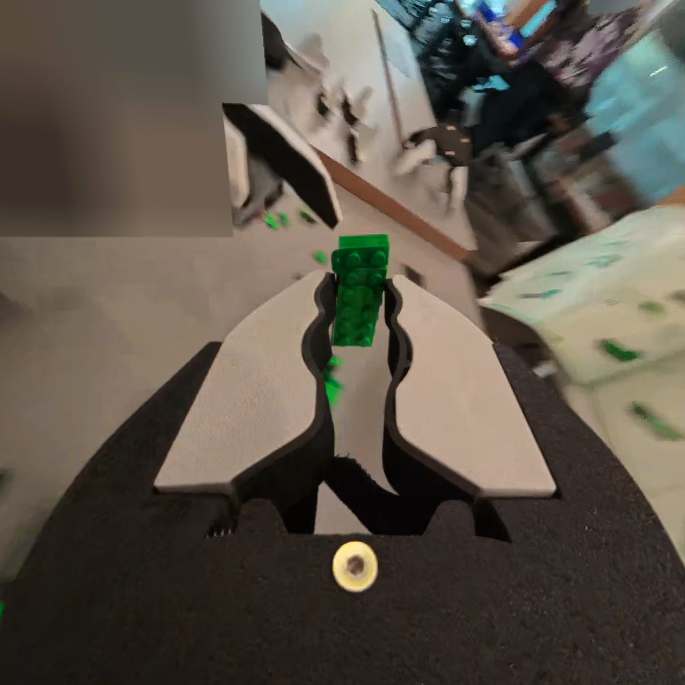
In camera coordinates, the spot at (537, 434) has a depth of 7.2 centimetres.
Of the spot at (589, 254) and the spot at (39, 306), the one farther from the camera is the spot at (589, 254).
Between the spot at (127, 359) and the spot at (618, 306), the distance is 38.8 centimetres.
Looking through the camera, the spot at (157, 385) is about 28.9 centimetres away.
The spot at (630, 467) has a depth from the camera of 29.9 centimetres.
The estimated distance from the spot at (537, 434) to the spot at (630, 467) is 30.7 centimetres.
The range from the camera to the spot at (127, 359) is 28.3 centimetres.
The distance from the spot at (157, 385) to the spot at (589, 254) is 42.2 centimetres.
